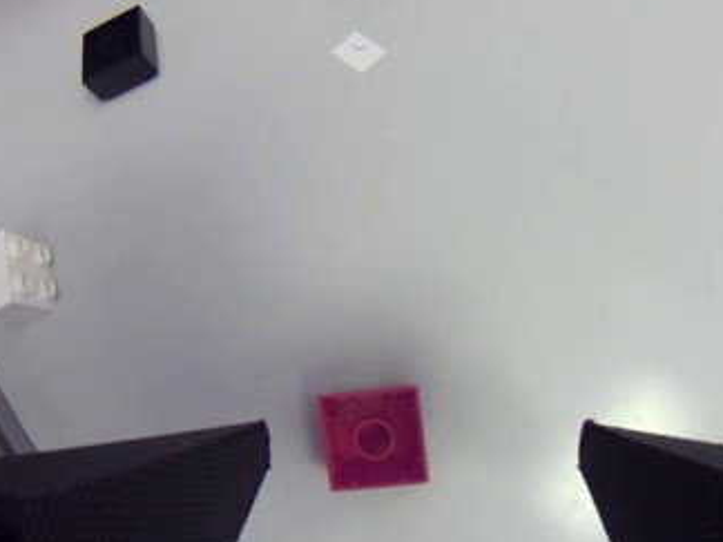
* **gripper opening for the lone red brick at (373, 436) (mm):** 32
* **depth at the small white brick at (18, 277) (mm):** 152
